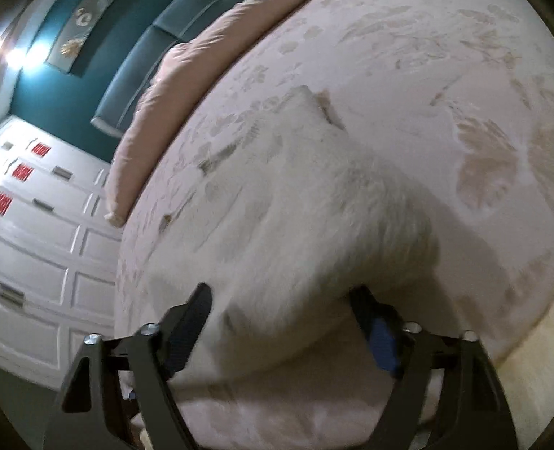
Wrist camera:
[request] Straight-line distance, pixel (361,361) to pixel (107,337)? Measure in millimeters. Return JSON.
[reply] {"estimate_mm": 1556}
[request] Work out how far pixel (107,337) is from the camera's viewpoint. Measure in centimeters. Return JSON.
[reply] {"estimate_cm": 97.5}
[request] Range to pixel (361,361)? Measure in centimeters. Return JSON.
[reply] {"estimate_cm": 11.8}
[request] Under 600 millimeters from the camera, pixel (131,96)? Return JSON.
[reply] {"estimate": false}
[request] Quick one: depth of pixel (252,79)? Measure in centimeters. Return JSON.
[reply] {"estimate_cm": 42.9}
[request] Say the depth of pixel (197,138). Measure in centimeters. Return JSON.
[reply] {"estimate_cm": 51.4}
